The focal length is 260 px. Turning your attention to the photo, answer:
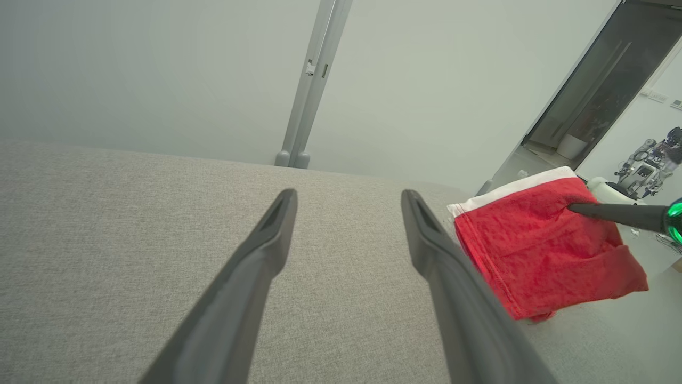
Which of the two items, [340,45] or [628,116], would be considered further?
[628,116]

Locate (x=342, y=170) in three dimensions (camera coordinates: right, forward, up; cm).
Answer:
(0.3, 89.8, 4.4)

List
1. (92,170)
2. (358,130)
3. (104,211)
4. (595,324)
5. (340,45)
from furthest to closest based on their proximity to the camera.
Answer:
1. (358,130)
2. (340,45)
3. (595,324)
4. (92,170)
5. (104,211)

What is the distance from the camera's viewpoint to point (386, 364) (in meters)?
0.22

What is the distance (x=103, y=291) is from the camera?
0.19 m

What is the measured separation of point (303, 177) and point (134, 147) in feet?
1.52

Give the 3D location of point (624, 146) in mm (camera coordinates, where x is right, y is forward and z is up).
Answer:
(3364, 2949, 428)

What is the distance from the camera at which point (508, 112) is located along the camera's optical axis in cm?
105.0

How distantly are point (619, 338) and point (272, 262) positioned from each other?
1.915 feet

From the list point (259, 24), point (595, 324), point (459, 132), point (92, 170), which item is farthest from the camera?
point (459, 132)

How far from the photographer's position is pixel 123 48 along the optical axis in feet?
1.62

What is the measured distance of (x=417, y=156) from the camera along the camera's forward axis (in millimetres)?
995

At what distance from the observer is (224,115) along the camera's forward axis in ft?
2.10

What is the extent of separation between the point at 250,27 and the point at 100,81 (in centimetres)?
32.6

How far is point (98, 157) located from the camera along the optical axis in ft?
1.05

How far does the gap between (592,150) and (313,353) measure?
4578 millimetres

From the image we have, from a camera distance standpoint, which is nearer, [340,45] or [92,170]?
[92,170]

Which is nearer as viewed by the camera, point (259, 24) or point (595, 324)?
point (595, 324)

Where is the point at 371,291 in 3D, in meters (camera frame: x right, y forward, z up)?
(0.032, 0.277, -0.116)

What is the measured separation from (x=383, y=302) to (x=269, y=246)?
233 mm

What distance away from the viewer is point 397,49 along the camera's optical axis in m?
0.72

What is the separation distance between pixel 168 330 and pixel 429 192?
1.696 ft

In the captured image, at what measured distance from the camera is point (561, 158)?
383.7cm
